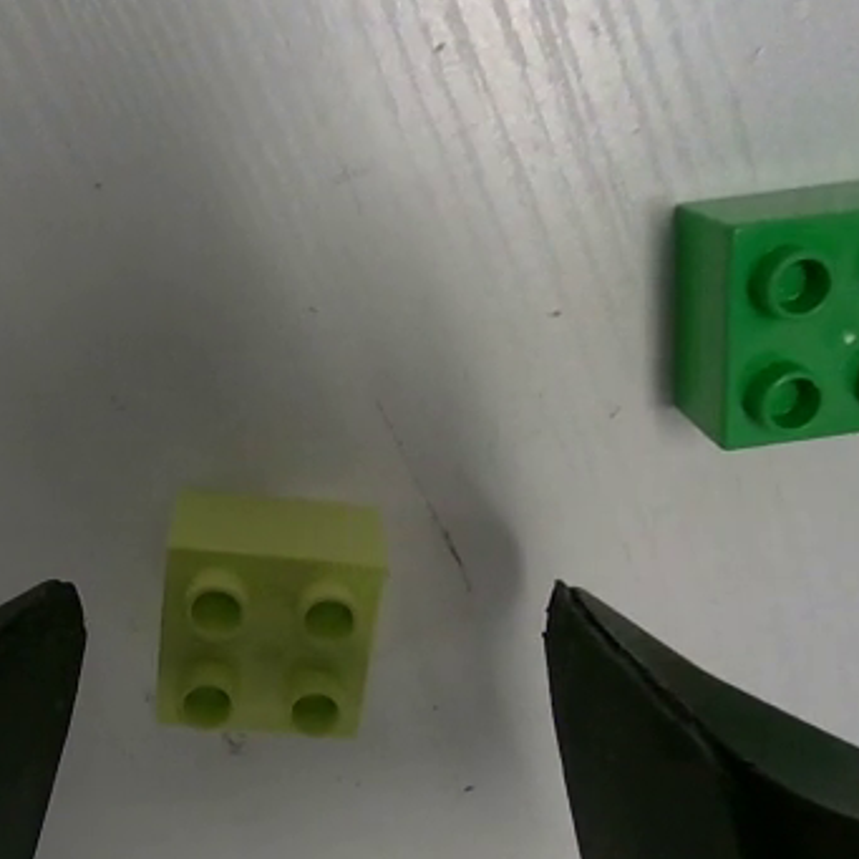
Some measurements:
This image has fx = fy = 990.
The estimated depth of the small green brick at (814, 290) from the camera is 129 millimeters.
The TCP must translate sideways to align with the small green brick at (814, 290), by 67 millimeters right.
